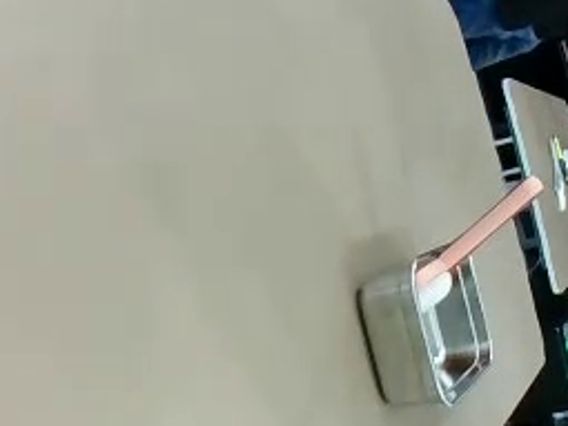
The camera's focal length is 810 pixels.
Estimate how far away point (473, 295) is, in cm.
78.4
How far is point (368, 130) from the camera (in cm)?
77.3
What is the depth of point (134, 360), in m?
0.410
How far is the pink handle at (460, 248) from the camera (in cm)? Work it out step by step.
Real size: about 14.1 cm
Edges: (417, 286), (539, 181)
Size in the image = sqrt((539 - 417)^2 + (286 - 181)^2) = 161 px
Depth = focal length * real size / size in the image = 810 * 14.1 / 161 = 70.9 cm
